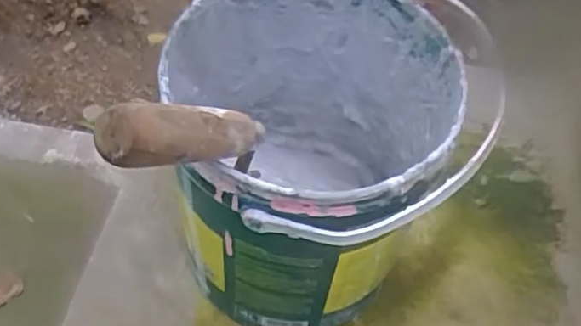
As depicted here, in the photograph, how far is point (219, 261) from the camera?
1.300 ft

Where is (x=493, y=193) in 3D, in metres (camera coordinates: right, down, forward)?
(0.176, 0.026, 0.539)

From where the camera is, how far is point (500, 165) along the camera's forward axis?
1.835 ft

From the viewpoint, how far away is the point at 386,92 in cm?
43.6

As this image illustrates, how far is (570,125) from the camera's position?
0.547 metres

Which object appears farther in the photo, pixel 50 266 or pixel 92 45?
pixel 92 45

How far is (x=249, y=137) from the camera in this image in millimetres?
295

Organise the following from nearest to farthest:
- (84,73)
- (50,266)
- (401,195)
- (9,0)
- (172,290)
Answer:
(401,195) → (172,290) → (50,266) → (84,73) → (9,0)

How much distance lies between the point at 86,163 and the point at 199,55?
1.501 ft

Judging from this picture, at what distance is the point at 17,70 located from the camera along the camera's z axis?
1.492 meters

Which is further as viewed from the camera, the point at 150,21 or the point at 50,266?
the point at 150,21

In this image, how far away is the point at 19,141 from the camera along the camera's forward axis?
0.805 m

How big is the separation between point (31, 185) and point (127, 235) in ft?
1.118

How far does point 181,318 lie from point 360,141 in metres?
0.196

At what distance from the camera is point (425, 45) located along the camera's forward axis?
1.239 ft

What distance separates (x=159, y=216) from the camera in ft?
1.634

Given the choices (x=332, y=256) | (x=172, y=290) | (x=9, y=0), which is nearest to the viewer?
(x=332, y=256)

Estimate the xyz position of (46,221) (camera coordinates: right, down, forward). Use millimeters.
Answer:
(-303, 72, 749)

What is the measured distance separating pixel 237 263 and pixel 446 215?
8.70 inches

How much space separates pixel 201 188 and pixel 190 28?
0.351ft

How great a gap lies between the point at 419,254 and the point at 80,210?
0.445 metres

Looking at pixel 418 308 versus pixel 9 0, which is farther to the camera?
pixel 9 0

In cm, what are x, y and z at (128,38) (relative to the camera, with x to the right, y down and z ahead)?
(-40.6, -31.3, 150.8)
